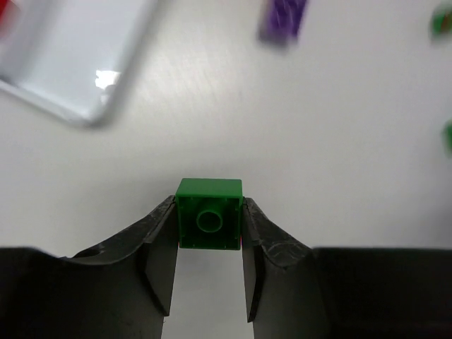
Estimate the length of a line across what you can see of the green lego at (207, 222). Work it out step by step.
Actual size ~ 3.6 cm
Endpoints: (207, 249), (209, 179)
Size in the image = sqrt((209 - 207)**2 + (249 - 179)**2) = 70 px
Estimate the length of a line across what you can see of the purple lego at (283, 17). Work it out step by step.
Actual size ~ 3.2 cm
Endpoints: (264, 13), (300, 22)
Size in the image = sqrt((300 - 264)**2 + (22 - 13)**2) = 37 px
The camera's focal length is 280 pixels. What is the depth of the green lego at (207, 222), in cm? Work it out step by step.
Distance = focal length * actual size / size in the image = 280 * 3.6 / 70 = 14.4 cm
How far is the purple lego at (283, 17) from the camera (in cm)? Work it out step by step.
Distance = focal length * actual size / size in the image = 280 * 3.2 / 37 = 24.2 cm
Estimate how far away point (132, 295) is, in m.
0.068
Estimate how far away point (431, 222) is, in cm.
31.2
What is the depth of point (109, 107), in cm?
23.6
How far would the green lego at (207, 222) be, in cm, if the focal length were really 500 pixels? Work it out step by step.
Distance = focal length * actual size / size in the image = 500 * 3.6 / 70 = 25.7 cm
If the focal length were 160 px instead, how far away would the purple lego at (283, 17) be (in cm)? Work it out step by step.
Distance = focal length * actual size / size in the image = 160 * 3.2 / 37 = 13.8 cm
